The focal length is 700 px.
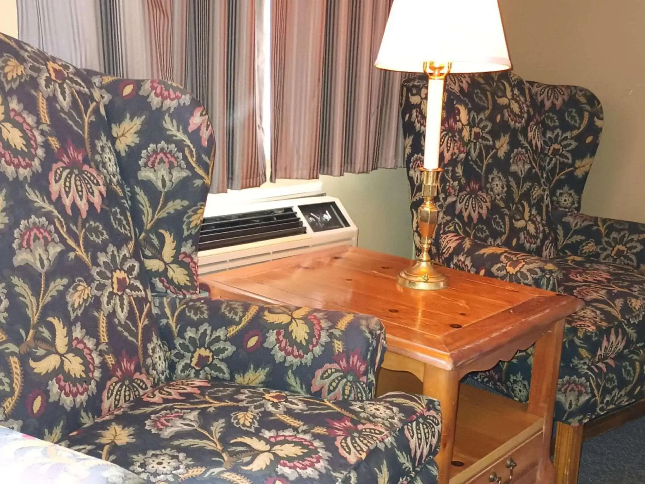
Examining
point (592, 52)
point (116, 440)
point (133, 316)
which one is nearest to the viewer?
point (116, 440)

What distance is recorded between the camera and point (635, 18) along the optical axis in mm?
2387

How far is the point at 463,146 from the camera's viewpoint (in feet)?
6.63

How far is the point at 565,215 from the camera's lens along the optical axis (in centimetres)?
236

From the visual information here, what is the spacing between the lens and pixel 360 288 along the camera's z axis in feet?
5.13

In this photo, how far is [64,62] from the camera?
50.6 inches

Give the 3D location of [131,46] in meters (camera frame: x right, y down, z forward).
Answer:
(-0.42, -0.43, 1.54)

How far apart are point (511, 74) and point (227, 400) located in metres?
1.64

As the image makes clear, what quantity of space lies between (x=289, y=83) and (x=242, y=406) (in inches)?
44.8

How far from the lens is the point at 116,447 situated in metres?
0.96

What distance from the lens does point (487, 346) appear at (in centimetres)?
128

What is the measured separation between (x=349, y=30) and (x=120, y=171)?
1.05 m

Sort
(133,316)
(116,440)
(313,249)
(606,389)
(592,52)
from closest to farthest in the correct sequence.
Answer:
(116,440), (133,316), (606,389), (313,249), (592,52)

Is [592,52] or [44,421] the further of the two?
[592,52]

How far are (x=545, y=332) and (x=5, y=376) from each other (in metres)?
1.07

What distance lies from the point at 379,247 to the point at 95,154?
147 centimetres

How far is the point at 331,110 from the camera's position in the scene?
2133 millimetres

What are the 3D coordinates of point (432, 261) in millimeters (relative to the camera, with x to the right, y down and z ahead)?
(278, 50, 1764)

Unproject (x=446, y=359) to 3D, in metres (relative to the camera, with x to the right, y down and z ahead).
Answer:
(0.21, 0.20, 1.20)

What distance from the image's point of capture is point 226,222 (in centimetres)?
193

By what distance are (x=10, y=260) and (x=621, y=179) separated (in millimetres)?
2114

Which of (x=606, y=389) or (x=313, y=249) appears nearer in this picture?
(x=606, y=389)

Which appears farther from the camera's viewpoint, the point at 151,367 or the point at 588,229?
the point at 588,229
